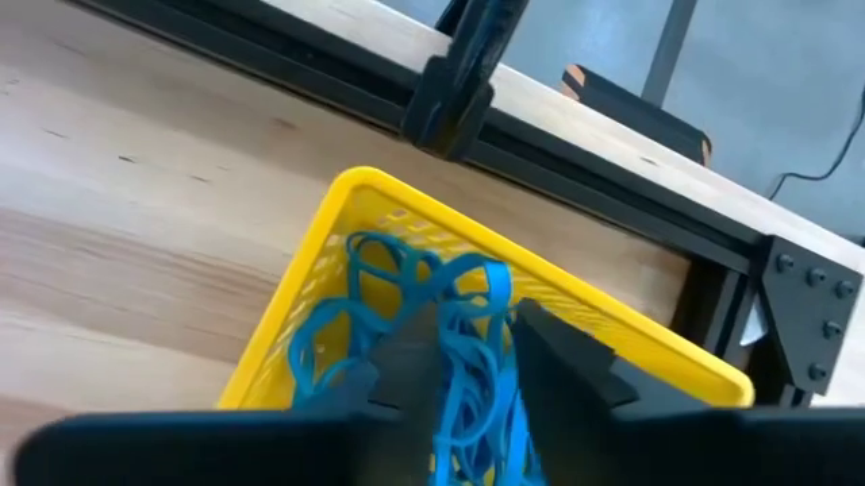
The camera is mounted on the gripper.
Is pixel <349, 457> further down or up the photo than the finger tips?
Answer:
In the photo, pixel <349, 457> appears further down.
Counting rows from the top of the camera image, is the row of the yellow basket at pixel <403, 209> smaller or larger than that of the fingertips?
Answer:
The row number is smaller for the yellow basket at pixel <403, 209>.
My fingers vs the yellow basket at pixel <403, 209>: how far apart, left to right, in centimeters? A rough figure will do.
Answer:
About 2 cm to the left.
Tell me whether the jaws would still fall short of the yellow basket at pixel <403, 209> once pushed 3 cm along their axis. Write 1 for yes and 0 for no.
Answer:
0
